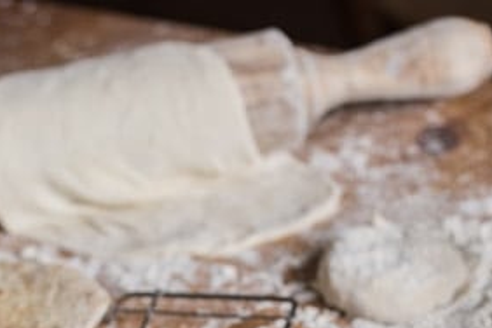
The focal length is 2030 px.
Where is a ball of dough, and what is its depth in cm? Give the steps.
Pixel: (391, 271)
Edge pixels: (318, 274), (470, 269)
Size in the image = √((470 − 318)² + (274 − 269)²) = 152 px
Real size ≈ 7.7 cm
Distance from the camera = focal length × real size ÷ size in the image = 2030 × 7.7 ÷ 152 = 102.8 cm
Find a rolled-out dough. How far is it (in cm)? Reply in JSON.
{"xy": [138, 157], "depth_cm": 111.0}
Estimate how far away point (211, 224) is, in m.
1.105
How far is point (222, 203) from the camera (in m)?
1.124
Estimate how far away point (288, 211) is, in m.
1.112
